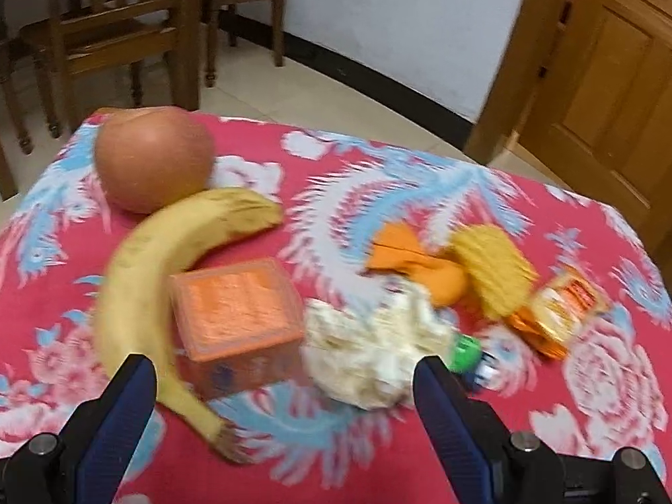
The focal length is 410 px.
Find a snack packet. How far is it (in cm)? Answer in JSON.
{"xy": [558, 312], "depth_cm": 21.5}
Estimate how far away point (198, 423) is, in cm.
16.1
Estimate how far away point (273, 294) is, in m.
0.174
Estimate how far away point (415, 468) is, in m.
0.169
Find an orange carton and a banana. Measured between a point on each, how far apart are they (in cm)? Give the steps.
Orange carton: pixel (238, 318), depth ≈ 16.4 cm
Banana: pixel (132, 315), depth ≈ 17.3 cm
Gap in the image plane ≈ 5.0 cm
Depth gap = 17.3 − 16.4 = 0.9 cm
Total distance = √(gap in the image plane² + depth gap²) = √(5.0² + 0.9²) = 5.1 cm
